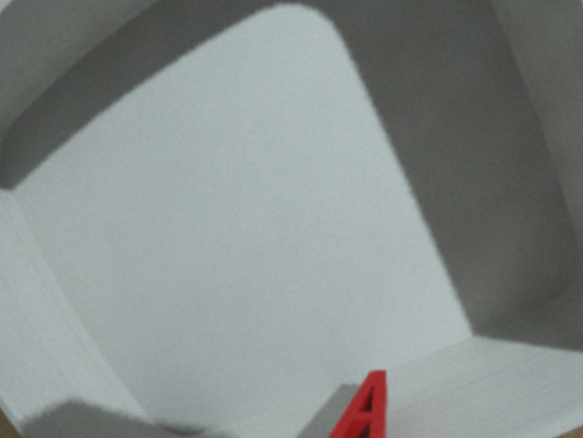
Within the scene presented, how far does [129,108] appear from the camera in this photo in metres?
0.140

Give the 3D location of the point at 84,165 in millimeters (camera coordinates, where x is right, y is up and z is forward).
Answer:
(-76, 20, 149)

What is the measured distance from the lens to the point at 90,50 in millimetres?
138

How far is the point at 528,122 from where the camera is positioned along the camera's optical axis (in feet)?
0.383

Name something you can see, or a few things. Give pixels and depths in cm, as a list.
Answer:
- bin (295, 174): 13.5 cm

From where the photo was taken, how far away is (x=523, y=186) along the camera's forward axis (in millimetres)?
122

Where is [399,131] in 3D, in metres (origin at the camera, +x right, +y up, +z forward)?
(0.031, 0.026, 0.126)

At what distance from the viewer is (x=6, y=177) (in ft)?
0.520

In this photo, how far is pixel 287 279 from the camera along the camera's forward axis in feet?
0.475

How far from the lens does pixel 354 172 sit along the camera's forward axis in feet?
0.431

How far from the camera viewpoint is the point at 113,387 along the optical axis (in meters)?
0.167
